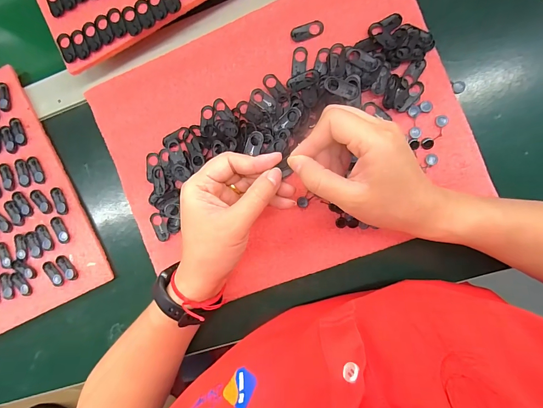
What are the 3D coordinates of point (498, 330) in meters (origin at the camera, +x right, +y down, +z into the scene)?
(0.146, 0.081, 0.216)

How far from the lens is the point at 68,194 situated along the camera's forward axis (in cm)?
33.7

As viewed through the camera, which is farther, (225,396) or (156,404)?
(156,404)

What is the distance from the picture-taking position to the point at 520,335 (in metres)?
0.210

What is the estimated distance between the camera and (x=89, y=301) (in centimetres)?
35.2

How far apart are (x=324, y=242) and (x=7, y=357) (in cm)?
39.5

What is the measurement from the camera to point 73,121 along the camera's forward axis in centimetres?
33.4

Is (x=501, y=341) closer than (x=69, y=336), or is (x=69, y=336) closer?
(x=501, y=341)

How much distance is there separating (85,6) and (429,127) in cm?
35.5

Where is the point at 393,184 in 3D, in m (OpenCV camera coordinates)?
(0.083, -0.014, 0.221)

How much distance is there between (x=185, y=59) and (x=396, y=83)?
211 millimetres

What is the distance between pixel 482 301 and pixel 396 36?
0.777 ft

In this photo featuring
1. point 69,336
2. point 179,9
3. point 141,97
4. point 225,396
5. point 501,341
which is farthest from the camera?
point 69,336

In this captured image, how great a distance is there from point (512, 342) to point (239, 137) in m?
0.253

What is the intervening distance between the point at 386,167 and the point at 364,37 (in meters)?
0.157

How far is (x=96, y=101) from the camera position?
32.5cm

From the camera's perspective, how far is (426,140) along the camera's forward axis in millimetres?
303

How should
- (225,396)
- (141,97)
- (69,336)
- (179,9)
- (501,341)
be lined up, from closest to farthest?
1. (501,341)
2. (225,396)
3. (179,9)
4. (141,97)
5. (69,336)

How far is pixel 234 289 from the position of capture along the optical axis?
0.328 metres

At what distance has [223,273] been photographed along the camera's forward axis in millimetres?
249

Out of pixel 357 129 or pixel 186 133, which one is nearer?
pixel 357 129

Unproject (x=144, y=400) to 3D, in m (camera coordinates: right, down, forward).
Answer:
(-0.116, 0.178, 0.289)

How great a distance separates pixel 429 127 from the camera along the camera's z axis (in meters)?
0.303
